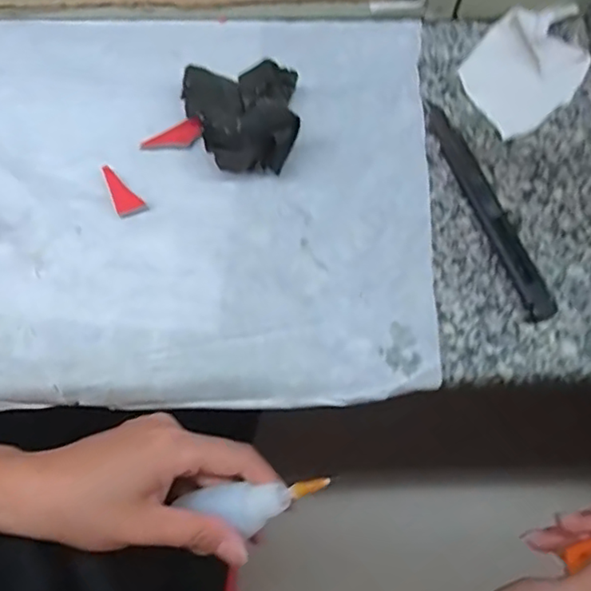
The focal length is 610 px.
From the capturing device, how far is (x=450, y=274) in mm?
344

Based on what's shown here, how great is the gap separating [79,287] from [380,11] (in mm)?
250

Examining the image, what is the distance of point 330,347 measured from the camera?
33.0 cm

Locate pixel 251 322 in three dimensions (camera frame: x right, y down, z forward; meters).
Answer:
(-0.024, 0.015, 0.334)

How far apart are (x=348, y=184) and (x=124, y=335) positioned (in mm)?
152

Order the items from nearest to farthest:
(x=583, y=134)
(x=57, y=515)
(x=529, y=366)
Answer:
(x=57, y=515)
(x=529, y=366)
(x=583, y=134)

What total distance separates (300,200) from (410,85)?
4.09 inches

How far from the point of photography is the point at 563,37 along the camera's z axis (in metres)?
0.391

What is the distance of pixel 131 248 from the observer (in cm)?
34.5

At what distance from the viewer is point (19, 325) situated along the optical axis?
1.105 feet

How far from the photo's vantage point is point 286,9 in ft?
1.282

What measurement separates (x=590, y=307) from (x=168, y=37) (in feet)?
0.993

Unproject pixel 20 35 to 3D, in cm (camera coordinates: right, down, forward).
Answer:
(-17.6, -16.6, 39.3)

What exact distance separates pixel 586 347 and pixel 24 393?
30.2cm

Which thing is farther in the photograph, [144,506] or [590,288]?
[590,288]

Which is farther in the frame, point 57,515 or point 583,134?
point 583,134

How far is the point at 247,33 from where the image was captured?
394 mm

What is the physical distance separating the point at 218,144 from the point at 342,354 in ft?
0.442

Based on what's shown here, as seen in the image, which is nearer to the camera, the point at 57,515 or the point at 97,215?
the point at 57,515

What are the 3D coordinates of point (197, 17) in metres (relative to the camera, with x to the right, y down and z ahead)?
(-0.062, -0.178, 0.393)

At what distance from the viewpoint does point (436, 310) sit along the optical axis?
33.8 cm

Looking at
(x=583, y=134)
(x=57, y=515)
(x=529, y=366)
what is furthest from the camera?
(x=583, y=134)

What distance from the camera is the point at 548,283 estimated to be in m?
0.342
